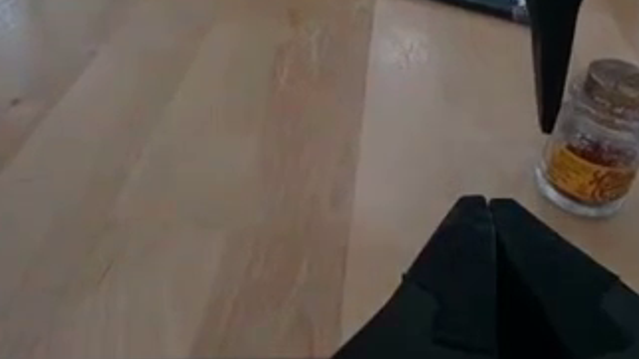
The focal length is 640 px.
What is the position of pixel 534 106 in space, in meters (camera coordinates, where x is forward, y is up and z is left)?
(0.323, 0.038, -0.113)

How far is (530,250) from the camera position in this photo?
82mm

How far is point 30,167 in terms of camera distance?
0.26 metres

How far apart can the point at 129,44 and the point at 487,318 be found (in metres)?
0.30

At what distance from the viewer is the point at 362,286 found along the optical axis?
0.23m

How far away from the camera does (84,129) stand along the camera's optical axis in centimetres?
27.9

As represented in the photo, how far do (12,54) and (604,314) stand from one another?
1.021 feet

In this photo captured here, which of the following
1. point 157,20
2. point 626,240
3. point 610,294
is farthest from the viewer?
point 157,20

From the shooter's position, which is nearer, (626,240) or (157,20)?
(626,240)

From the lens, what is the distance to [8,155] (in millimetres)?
263

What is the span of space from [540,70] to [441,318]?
19.9 centimetres

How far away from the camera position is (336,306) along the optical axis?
21.8 centimetres

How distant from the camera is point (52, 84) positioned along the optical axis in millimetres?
301

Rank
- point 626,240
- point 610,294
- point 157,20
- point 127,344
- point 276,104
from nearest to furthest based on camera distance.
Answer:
point 610,294 < point 127,344 < point 626,240 < point 276,104 < point 157,20

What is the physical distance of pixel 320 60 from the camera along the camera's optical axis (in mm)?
338

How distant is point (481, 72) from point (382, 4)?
0.287ft

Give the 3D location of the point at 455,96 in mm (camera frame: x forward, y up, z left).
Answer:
(323, 43, -70)

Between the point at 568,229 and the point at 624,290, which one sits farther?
the point at 568,229

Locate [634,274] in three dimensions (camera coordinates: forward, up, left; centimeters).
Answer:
(23.7, -3.8, -12.1)

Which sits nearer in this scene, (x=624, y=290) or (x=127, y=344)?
(x=624, y=290)

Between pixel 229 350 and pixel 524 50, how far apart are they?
10.11 inches

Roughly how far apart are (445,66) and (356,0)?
8.5 cm

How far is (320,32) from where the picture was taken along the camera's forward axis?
1.186ft
